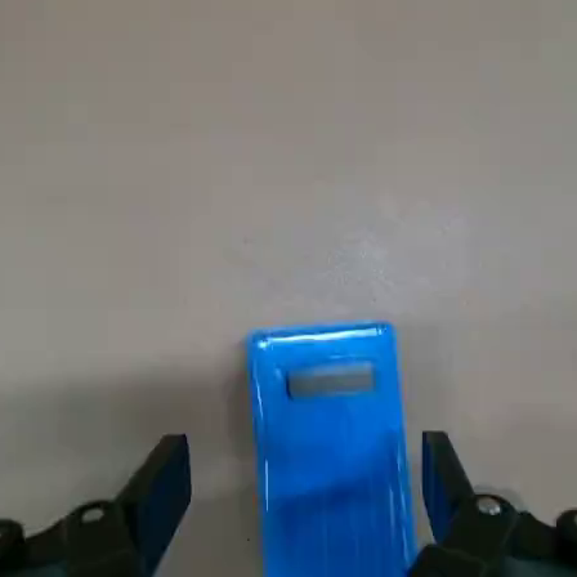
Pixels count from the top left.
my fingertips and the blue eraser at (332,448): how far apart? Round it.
1 centimeter
